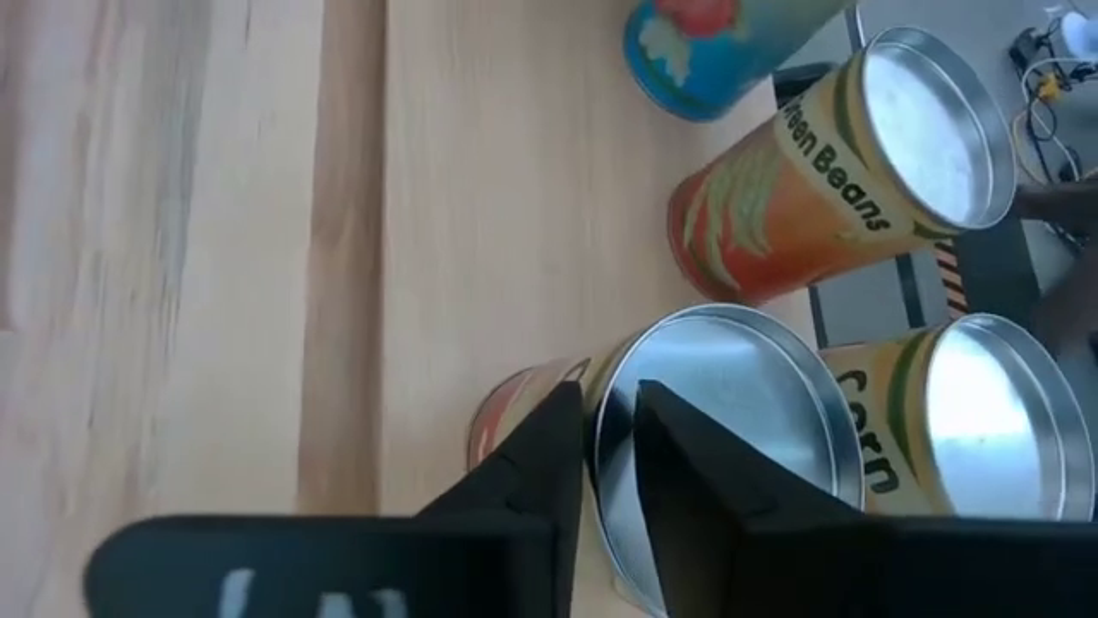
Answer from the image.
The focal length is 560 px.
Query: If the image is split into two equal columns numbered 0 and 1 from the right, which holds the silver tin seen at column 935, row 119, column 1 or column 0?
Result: Column 0.
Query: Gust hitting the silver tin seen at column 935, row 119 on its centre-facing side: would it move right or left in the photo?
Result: Right.
